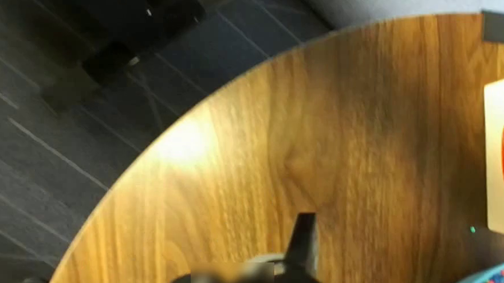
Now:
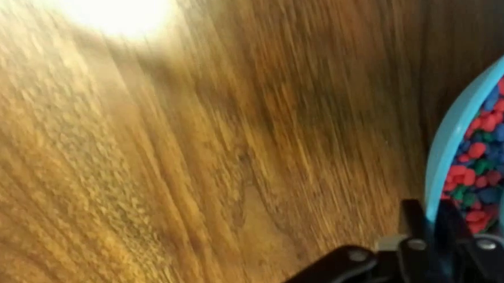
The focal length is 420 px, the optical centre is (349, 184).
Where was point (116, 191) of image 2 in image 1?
out of view
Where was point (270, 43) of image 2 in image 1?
[356, 252]
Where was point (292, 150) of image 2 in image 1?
out of view
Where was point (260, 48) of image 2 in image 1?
[351, 254]
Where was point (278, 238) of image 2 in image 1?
out of view
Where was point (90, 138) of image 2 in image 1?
out of view
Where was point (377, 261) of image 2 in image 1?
on the gripper
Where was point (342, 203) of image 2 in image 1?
out of view
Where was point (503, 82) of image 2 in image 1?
out of view
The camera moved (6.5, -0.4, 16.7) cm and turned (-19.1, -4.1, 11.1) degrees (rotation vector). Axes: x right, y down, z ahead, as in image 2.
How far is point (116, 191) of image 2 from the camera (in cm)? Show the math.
Match in image 1: out of view, so can't triangulate
Depth by eye ≈ 19.0 cm
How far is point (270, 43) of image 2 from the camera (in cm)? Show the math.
Match in image 1: (356, 252)
Lens distortion: small
Without the rotation = (356, 252) rotated by (19.1, 4.1, -11.1) degrees = (386, 106)
Parallax in x = 386 - 270 = 116 px
Pixels from centre = 386 - 349 = 37 px
Depth = (focal length × move right - pixels from centre × move ahead) / parallax = (420 × 6.5 - 37 × 16.7) / 116 = (2730 - 617.9) / 116 = 2112.1 / 116 = 18.2 cm
